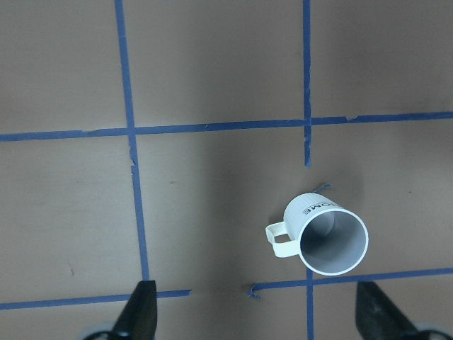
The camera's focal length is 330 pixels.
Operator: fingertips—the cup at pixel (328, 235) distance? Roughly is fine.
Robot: ~34cm.
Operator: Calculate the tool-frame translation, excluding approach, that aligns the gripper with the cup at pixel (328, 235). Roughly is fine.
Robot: 13cm right / 7cm down.
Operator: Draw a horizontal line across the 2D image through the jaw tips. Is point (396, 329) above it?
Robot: No.
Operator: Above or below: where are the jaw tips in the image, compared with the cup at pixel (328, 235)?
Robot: Below.
